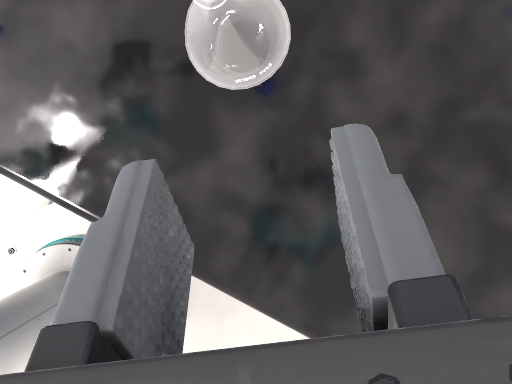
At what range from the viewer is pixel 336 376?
0.061m

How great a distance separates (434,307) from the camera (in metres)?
0.071

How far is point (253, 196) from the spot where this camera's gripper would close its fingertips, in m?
0.230

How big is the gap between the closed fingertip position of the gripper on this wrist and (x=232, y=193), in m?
0.232

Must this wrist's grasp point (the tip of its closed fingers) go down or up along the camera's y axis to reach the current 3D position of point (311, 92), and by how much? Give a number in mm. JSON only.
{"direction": "up", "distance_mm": 78}

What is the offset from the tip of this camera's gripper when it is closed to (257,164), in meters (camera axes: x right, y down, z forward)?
(0.002, -0.023, 0.227)

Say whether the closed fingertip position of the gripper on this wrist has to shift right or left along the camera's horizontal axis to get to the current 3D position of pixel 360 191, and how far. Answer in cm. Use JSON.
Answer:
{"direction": "right", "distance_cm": 2.3}

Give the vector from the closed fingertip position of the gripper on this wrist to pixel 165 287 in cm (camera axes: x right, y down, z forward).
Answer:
(-2.2, 2.3, -1.8)

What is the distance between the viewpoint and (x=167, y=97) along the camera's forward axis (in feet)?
1.189

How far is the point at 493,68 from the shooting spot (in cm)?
33.4

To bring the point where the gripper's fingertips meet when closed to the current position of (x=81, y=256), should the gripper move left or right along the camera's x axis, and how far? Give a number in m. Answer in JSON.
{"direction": "left", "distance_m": 0.037}

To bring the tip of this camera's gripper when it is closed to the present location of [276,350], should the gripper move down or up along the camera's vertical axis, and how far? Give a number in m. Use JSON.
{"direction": "down", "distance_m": 0.022}

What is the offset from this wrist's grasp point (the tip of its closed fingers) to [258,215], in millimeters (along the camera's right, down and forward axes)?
(2, 18, 231)

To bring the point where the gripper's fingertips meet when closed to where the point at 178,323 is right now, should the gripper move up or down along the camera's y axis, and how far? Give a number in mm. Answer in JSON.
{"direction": "down", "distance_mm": 34}

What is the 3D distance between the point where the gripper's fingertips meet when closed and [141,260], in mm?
42

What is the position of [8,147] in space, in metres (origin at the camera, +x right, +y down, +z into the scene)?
(-0.209, -0.038, 0.381)

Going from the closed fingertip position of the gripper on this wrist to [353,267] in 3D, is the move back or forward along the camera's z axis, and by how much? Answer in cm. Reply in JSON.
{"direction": "back", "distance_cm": 2.8}

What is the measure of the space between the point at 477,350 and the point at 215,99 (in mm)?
319

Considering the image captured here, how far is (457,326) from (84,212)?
0.359 metres

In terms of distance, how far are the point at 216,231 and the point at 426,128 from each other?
7.17 inches
